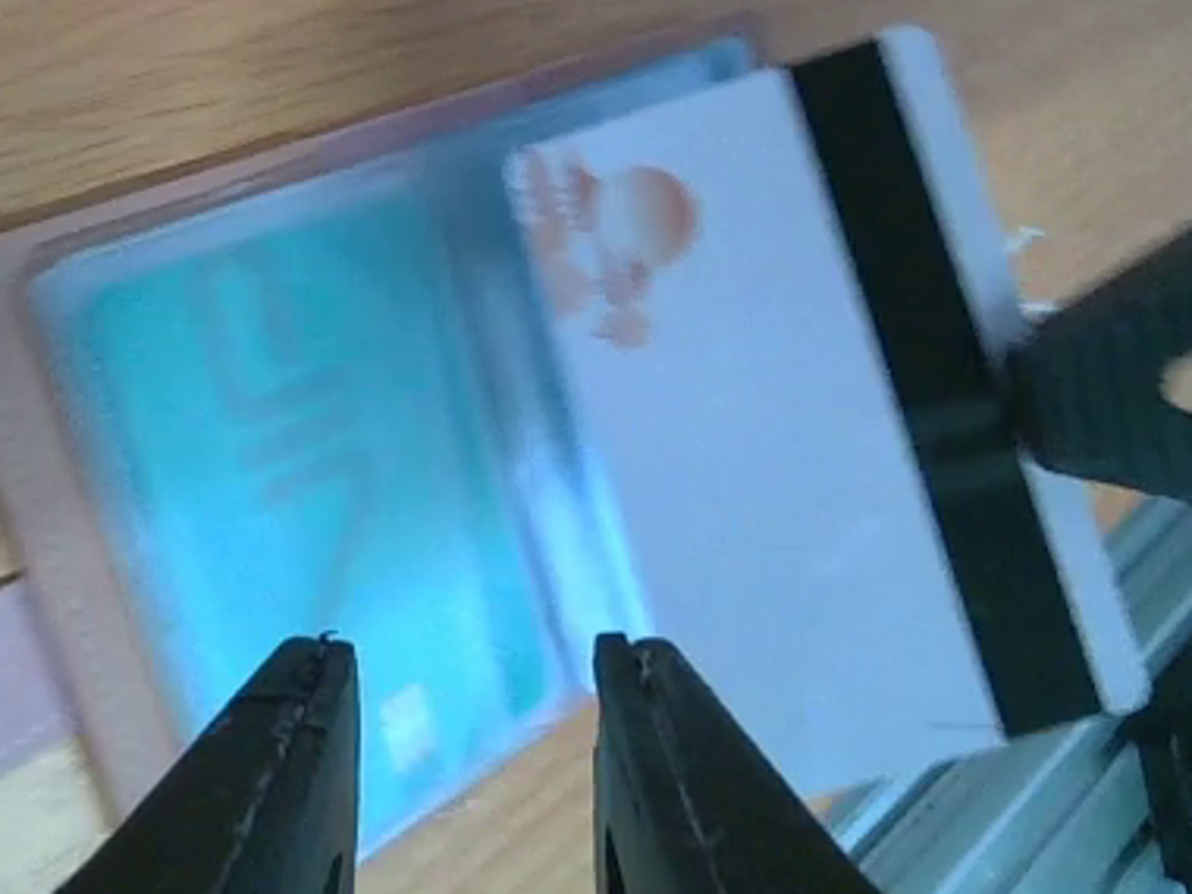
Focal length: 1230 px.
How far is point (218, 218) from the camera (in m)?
0.17
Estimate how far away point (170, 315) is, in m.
0.16
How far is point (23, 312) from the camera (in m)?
0.15
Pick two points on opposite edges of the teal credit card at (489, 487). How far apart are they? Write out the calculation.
Actual size: about 9.1 cm
Endpoints: (383, 162), (560, 704)
Size in pixels = sqrt((560 - 383)^2 + (704 - 162)^2) = 570 px
